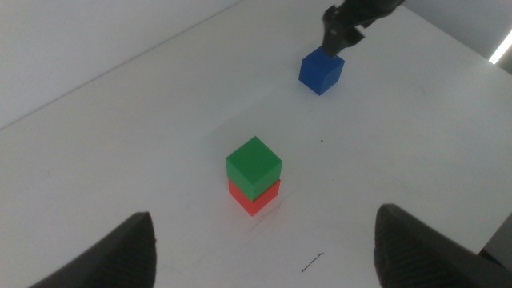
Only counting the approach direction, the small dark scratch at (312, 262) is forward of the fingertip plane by 28.9 centimeters.
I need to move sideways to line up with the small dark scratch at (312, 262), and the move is 7.1 centimeters right.
